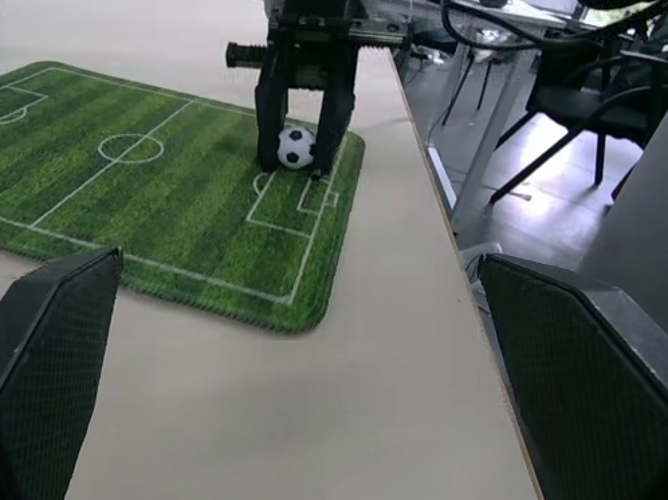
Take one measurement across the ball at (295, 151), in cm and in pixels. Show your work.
Physical span ≈ 2.5 cm
Opposite edges: (294, 169), (298, 126)
Span in the image = sqrt((298 - 294)^2 + (169 - 126)^2) = 43 px
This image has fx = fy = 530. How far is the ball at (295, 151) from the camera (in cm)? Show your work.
Distance = focal length * physical span / span in the image = 530 * 2.5 / 43 = 30.8 cm
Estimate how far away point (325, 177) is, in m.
0.314
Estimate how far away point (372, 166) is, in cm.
34.3
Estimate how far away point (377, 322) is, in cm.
21.6
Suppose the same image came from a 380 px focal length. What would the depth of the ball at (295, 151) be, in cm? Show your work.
Distance = focal length * physical span / span in the image = 380 * 2.5 / 43 = 22.1 cm
